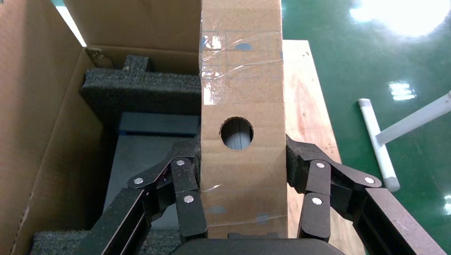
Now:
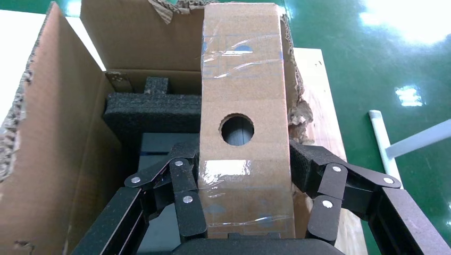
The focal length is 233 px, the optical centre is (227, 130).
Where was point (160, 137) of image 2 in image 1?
[140, 116]
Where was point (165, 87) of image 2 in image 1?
[144, 65]
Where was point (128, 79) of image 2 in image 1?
[110, 57]
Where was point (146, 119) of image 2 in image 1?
[124, 96]
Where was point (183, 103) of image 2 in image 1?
[161, 81]
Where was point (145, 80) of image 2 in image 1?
[125, 57]
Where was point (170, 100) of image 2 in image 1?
[148, 77]
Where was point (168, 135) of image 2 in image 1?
[148, 113]
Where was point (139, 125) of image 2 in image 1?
[118, 103]
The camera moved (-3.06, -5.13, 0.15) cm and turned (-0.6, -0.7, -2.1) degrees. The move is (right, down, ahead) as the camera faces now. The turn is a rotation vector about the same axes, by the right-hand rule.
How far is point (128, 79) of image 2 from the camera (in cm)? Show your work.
Match in image 1: (110, 57)
Lens distortion: small
Corrected for the turn = (110, 57) rotated by (0.6, 0.7, 2.1) degrees = (116, 51)
Parallax in y = 51 - 79 = -28 px
Pixels from centre = 51 - 130 = -79 px
Depth = (focal length * move down - pixels from centre * move ahead) / parallax = (233 * (-5.13) - (-79) * 0.15) / (-28) = (-1195.29 - (-11.85)) / (-28) = -1183.44 / (-28) = 42.3 cm
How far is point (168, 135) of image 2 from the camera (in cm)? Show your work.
Match in image 1: (148, 113)
Lens distortion: small
Corrected for the turn = (148, 113) rotated by (0.6, 0.7, 2.1) degrees = (152, 108)
Parallax in y = 108 - 135 = -27 px
Pixels from centre = 108 - 130 = -22 px
Depth = (focal length * move down - pixels from centre * move ahead) / parallax = (233 * (-5.13) - (-22) * 0.15) / (-27) = (-1195.29 - (-3.3)) / (-27) = -1191.99 / (-27) = 44.1 cm
